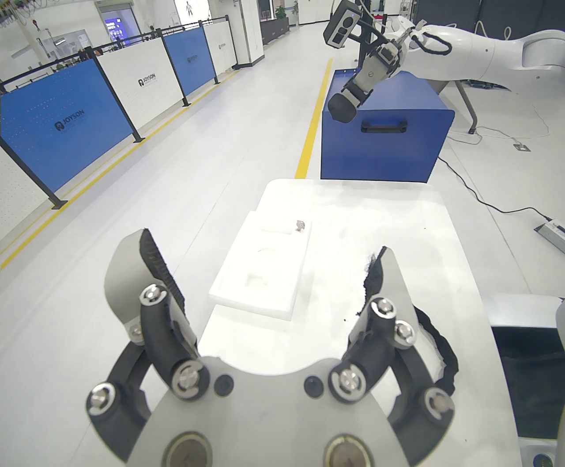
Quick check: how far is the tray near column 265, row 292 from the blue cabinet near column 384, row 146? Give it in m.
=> 0.647 m
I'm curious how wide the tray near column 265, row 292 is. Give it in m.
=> 0.204 m
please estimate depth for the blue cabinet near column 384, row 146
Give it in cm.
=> 72.2 cm
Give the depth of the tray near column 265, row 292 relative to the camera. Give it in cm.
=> 48.9 cm
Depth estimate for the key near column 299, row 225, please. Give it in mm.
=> 616 mm
